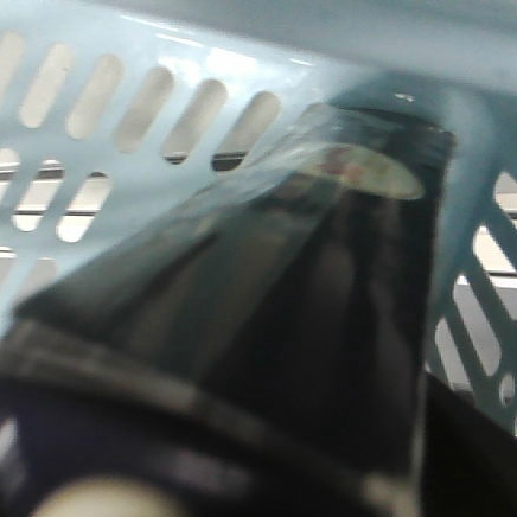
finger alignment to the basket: 7.5 centimetres left, 3.9 centimetres up.
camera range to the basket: 21.7 centimetres.
